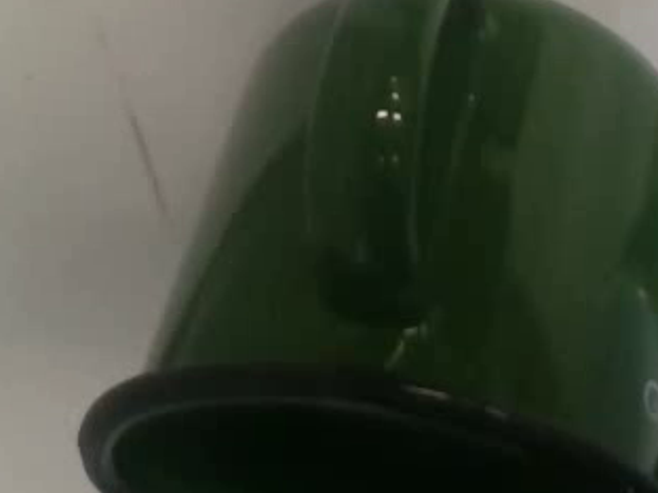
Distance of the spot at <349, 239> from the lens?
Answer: About 13.7 centimetres.
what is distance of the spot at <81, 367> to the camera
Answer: About 35.2 centimetres.
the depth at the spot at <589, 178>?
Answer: About 15.8 centimetres.
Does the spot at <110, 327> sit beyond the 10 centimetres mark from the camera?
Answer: Yes.
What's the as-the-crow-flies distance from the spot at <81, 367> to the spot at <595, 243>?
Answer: About 22.6 centimetres.
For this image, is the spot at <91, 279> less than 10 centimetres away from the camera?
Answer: No.
